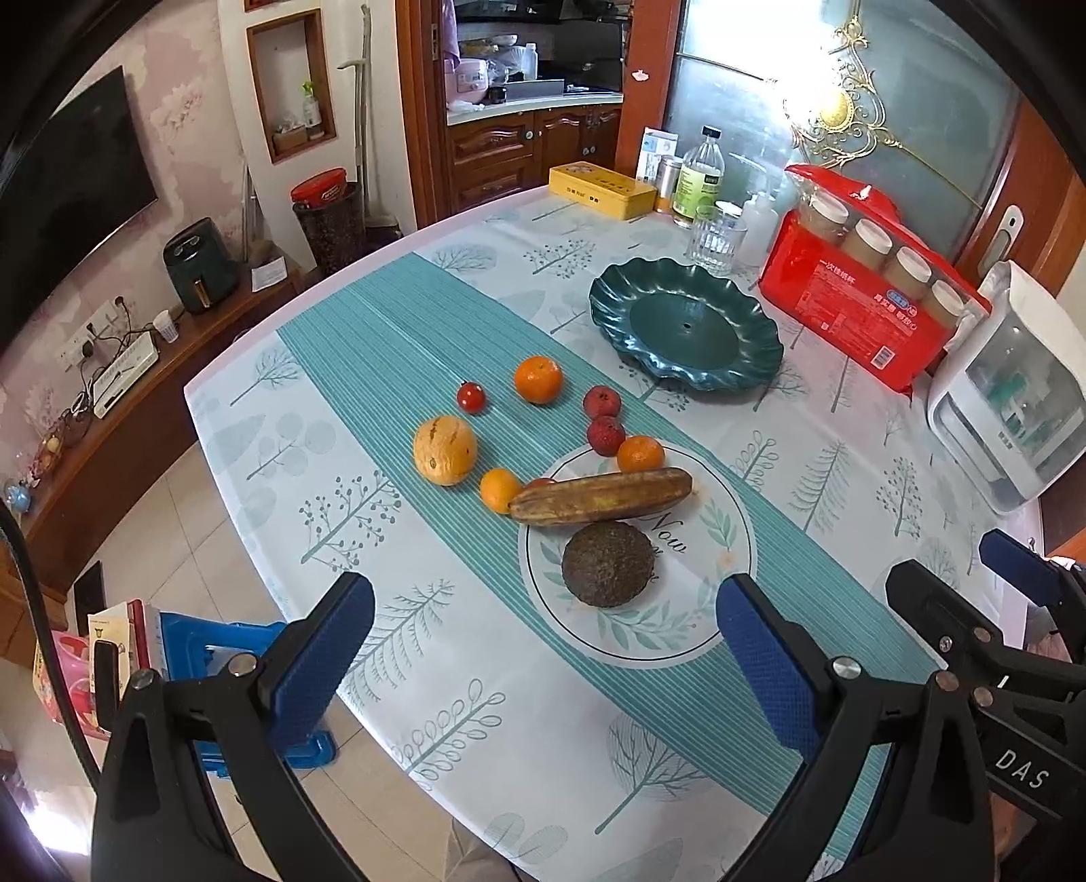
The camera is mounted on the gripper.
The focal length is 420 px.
Prompt: How wide is the larger orange seen at (537, 378) where the fingers would close on it?
A. 1.0 inches
B. 1.8 inches
Response: B.

Prompt: Judging by the image, how wide do you think the yellow round fruit seen at (446, 448) is?
A. 0.9 inches
B. 4.2 inches
C. 0.4 inches
D. 2.0 inches
Response: D.

Prompt: Is the breadth of the brown banana smaller than 0.7 inches?
A. No
B. Yes
Response: A.

Prompt: How far does the cherry tomato seen at (473, 399) lie from the point of view of this shot?
A. 31.9 inches
B. 14.7 inches
Response: B.

Prompt: How far off is the blue stool from whoever took this picture?
A. 43.7 inches
B. 6.9 inches
C. 23.6 inches
D. 12.7 inches
Response: C.

Prompt: Quick question, how long is the brown banana?
A. 2.9 inches
B. 5.4 inches
C. 1.5 inches
Response: B.

